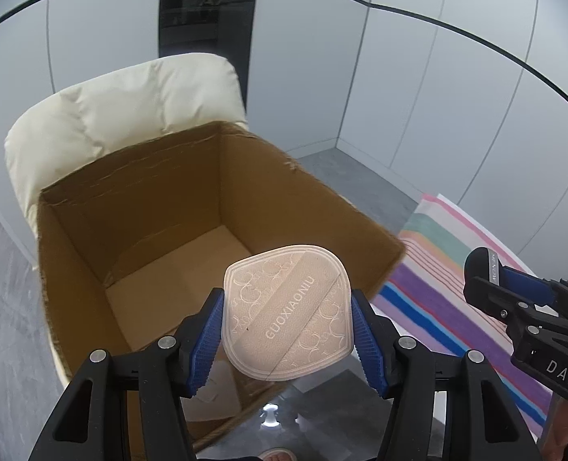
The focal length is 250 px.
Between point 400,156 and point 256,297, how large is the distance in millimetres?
1470

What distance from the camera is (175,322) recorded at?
334mm

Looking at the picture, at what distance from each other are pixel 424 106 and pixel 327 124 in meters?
0.621

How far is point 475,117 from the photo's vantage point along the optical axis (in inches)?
33.53

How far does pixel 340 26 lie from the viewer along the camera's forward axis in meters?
0.954

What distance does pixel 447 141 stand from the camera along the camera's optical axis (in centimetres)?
103.5

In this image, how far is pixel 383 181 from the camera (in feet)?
4.756

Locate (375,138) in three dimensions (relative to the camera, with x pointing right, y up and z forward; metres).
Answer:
(0.566, 0.571, 1.394)

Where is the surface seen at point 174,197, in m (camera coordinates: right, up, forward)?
(-0.171, 0.052, 0.361)

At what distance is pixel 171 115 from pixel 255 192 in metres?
0.276

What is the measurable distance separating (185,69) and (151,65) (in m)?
0.076

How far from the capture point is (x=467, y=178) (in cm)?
103.0

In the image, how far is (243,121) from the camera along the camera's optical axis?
502 millimetres

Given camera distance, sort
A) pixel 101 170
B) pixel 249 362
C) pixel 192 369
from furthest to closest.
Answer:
pixel 101 170 > pixel 249 362 > pixel 192 369

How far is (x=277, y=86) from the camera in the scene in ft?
3.387

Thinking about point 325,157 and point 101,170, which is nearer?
point 101,170

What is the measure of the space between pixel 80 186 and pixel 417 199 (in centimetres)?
153.9

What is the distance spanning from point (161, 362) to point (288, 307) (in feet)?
0.199

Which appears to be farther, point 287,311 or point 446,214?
point 446,214

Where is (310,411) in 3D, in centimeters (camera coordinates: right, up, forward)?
(7.7, -53.8, 59.4)

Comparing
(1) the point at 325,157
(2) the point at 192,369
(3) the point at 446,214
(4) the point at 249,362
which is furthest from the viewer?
(1) the point at 325,157

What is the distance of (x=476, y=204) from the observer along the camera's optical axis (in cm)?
103.7

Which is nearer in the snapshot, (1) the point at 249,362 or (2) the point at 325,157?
(1) the point at 249,362
